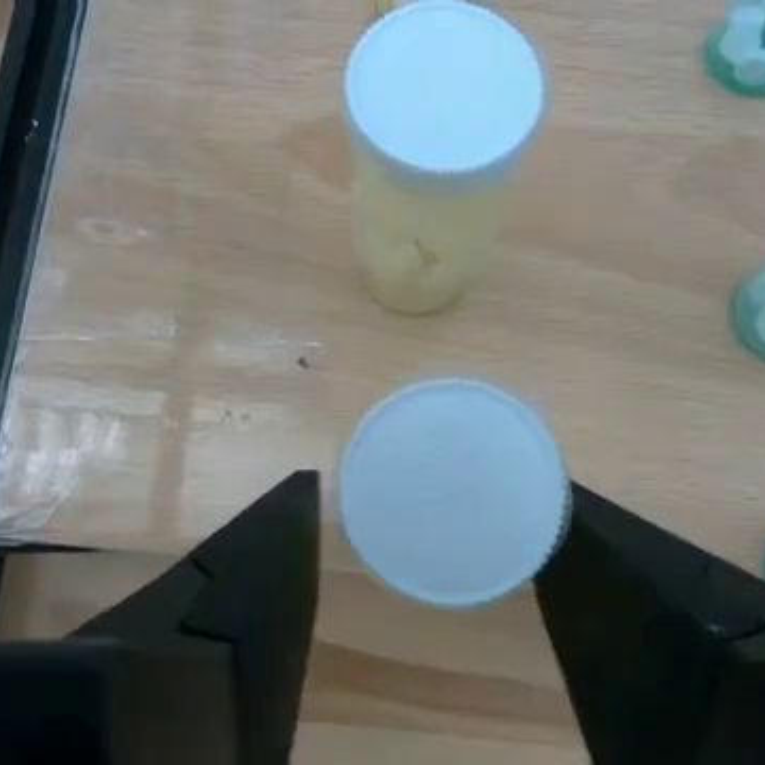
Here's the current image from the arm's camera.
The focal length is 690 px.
how far is the hand from the white-capped pale yellow medicine bottle at (451, 494) at the finger tips
Give it in inches. Number only.
1.3
How much should the hand move in the plane perpendicular to the gripper's axis to point right at the matching yellowish bottle at (440, 147) in inches? Number only. Count right and up as positive.
[0.0, 2.1]
